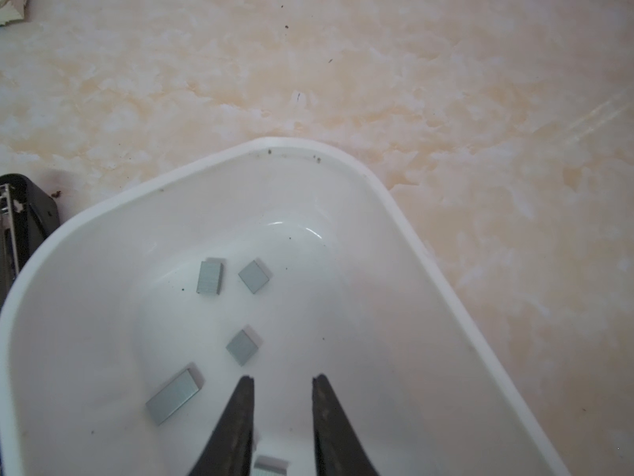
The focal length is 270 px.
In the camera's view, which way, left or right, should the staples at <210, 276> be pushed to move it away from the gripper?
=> left
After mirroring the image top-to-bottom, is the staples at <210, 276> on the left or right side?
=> left
